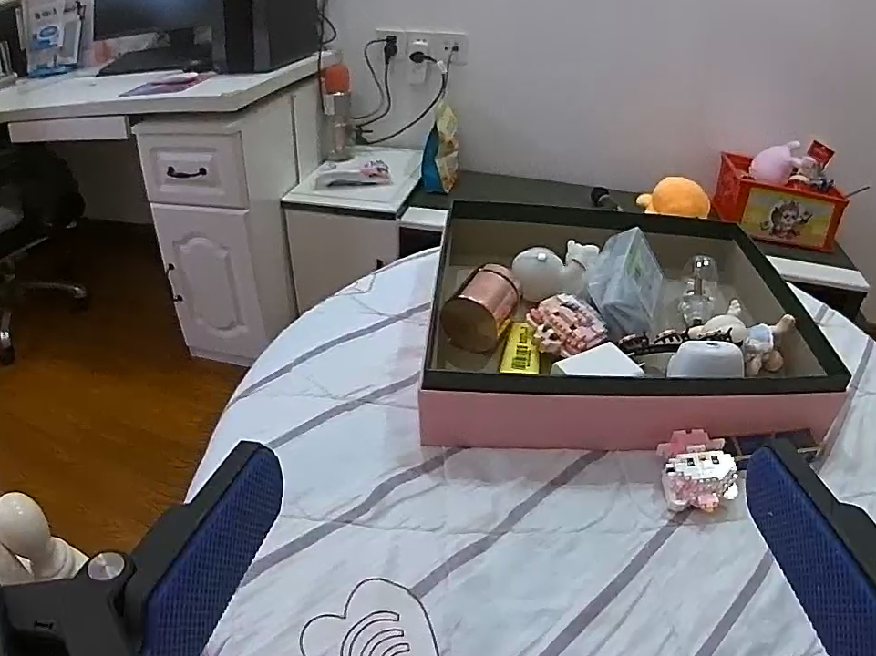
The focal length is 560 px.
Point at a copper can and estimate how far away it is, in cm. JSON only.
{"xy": [474, 319], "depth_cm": 38.5}
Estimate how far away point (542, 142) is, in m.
1.504
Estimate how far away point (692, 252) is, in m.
0.521
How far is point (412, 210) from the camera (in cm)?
131.3
